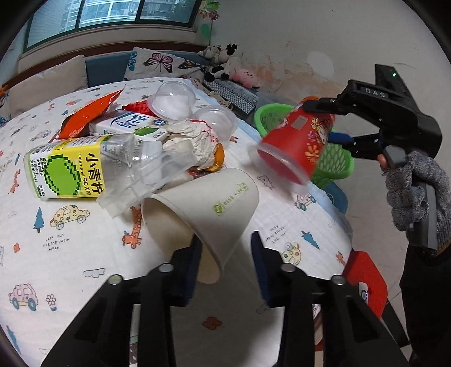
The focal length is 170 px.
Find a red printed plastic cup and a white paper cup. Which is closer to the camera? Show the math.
Red printed plastic cup: pixel (292, 148), depth ~ 16.8 cm
White paper cup: pixel (215, 207), depth ~ 10.9 cm
Depths: 10.9 < 16.8
Answer: white paper cup
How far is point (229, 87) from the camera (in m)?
1.088
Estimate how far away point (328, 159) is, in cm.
43.2
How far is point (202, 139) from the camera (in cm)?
17.3
